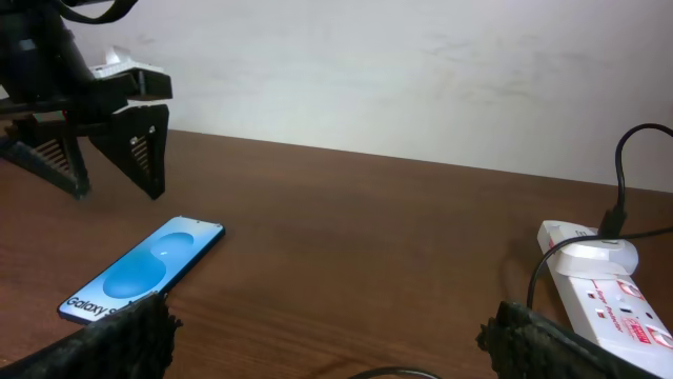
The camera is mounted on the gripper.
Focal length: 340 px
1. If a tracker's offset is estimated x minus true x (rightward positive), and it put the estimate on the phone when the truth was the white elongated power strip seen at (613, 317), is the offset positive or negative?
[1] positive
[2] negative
[2] negative
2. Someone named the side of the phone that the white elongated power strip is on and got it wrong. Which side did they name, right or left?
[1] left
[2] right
[1] left
